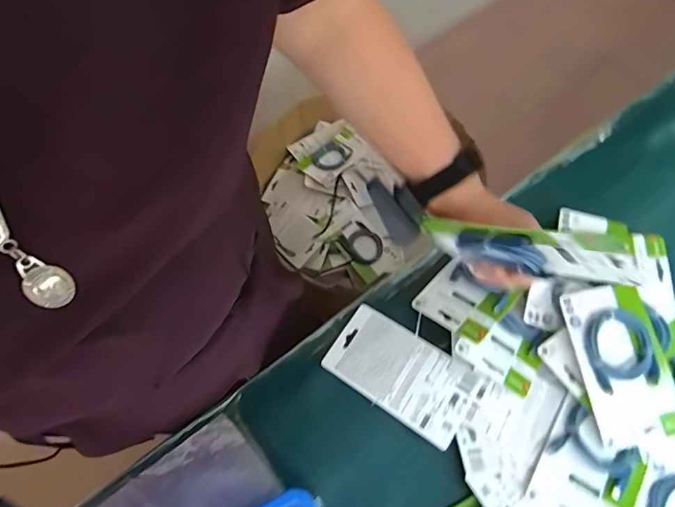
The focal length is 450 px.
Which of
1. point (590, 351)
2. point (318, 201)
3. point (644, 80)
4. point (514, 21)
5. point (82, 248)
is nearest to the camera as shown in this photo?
point (82, 248)

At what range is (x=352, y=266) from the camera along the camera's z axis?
3.217 ft

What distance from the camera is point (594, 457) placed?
1.702 ft

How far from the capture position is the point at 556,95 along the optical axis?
7.019 ft

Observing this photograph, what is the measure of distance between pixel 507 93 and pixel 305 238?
5.844 feet

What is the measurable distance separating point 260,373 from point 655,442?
46.6cm

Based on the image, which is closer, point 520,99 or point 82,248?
point 82,248

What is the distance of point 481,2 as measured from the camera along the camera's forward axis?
2120 millimetres

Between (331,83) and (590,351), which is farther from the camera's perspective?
(590,351)

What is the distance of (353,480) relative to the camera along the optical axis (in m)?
0.536

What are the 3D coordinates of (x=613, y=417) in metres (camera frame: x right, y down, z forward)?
(0.316, 0.189, 0.528)

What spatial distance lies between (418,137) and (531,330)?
315 millimetres

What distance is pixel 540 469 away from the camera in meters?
0.519

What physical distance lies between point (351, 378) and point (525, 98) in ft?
6.956

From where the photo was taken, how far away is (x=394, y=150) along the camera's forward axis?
41.7 cm

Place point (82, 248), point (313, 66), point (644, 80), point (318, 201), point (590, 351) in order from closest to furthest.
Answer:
1. point (82, 248)
2. point (313, 66)
3. point (590, 351)
4. point (318, 201)
5. point (644, 80)

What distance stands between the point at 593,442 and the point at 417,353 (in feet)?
0.711

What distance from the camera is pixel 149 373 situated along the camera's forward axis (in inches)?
12.02

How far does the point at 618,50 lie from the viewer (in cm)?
188.8

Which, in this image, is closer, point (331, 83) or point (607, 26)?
point (331, 83)

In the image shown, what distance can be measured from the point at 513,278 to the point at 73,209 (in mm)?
392

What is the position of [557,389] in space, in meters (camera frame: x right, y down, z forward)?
(0.267, 0.166, 0.559)

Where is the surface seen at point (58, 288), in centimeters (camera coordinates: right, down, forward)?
(-12.6, 1.6, 19.8)
